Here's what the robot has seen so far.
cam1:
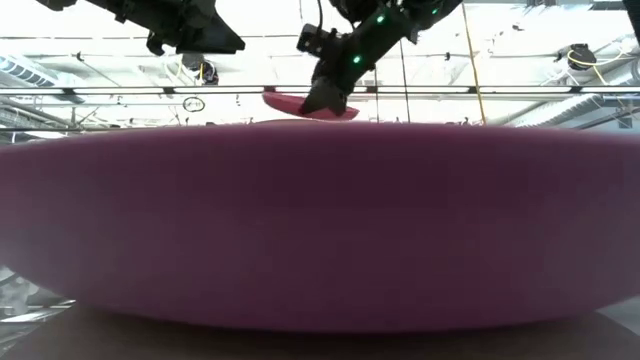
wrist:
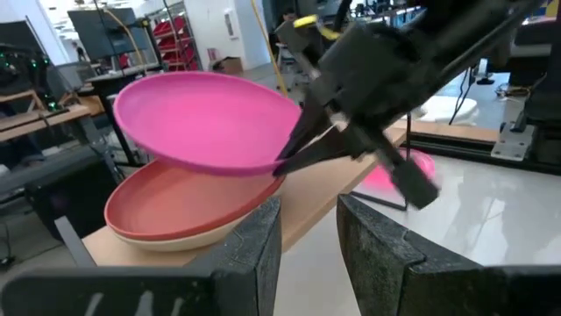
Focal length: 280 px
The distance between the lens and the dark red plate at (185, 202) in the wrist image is 30.4 cm.
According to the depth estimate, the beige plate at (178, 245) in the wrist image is 23.9 cm from the camera.
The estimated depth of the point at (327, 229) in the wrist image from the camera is 49.6 cm.
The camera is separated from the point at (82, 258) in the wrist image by 23.1 cm.
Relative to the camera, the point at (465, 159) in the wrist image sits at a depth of 61.3 cm.
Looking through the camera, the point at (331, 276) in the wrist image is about 40.7 cm away.
